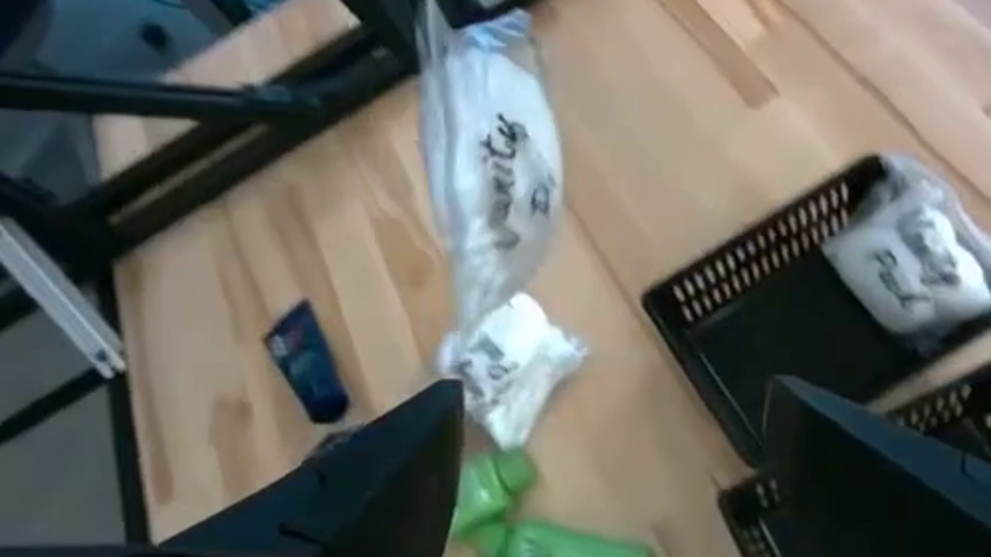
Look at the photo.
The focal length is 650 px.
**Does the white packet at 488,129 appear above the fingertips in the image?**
Yes.

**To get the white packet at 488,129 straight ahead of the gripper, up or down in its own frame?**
Up.

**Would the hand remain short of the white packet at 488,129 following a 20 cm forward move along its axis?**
No.

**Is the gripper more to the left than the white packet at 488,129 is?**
No.

